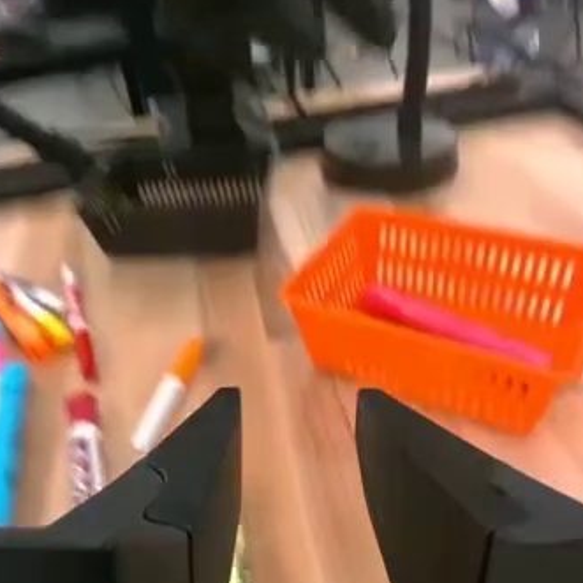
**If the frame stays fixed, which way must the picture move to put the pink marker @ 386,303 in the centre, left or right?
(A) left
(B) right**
A

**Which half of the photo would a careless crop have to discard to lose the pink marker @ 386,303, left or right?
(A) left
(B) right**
B

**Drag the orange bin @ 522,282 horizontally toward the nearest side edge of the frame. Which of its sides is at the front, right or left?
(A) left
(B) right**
B

